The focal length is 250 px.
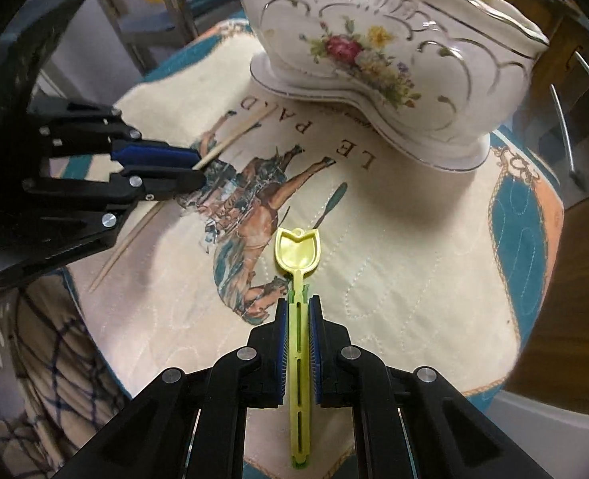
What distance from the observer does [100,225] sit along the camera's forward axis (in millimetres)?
83

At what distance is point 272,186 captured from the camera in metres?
0.145

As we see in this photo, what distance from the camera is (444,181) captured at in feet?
0.459

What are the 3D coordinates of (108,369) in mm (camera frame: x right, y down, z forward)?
(-136, 92, 121)

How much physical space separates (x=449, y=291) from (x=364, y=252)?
5.8 centimetres

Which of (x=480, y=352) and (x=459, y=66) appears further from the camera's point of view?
(x=480, y=352)

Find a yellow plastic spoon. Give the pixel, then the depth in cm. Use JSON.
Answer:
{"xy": [297, 254], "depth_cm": 13.2}

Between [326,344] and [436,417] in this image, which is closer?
[436,417]

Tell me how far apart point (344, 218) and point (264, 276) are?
5.5 cm

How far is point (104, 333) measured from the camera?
0.127 metres

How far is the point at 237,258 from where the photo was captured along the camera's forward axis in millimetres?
134

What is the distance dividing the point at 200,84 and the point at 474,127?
210 mm

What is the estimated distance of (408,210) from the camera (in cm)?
13.6

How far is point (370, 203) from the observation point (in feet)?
0.456

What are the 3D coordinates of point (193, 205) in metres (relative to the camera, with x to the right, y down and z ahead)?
(-0.064, -0.021, 0.144)

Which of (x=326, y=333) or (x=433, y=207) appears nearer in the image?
(x=326, y=333)

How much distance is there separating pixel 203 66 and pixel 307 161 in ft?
0.518

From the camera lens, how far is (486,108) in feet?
0.239
